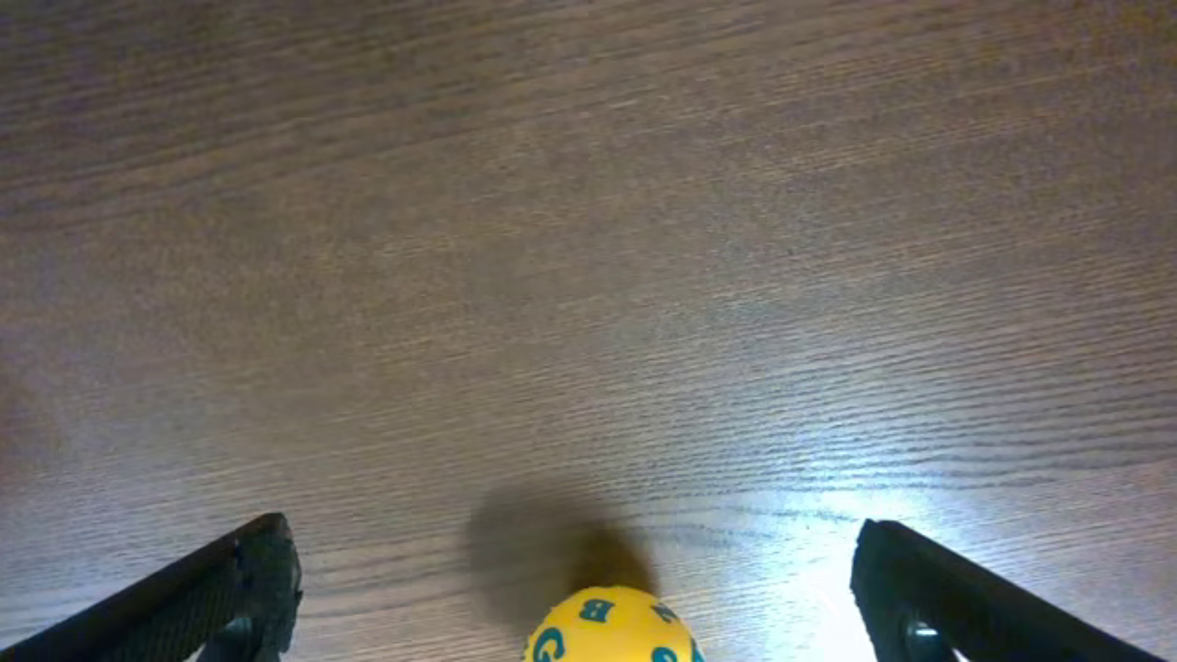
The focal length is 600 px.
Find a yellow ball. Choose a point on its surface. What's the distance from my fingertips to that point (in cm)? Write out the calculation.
Where the fingertips would meet: pixel (581, 548), depth ~ 9.5 cm
Yellow ball: pixel (611, 626), depth ~ 19.3 cm
Forward = object depth - fingertip depth = 19.3 - 9.5 = 9.8 cm
Right of the fingertips ~ 0.9 cm
Down from the fingertips ~ 6.2 cm
Total distance = sqrt(forward**2 + right**2 + down**2) = sqrt(9.8**2 + 0.9**2 + 6.2**2) = 11.6 cm
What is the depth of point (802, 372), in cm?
22.1
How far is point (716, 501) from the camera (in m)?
0.231
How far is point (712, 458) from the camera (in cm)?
22.7
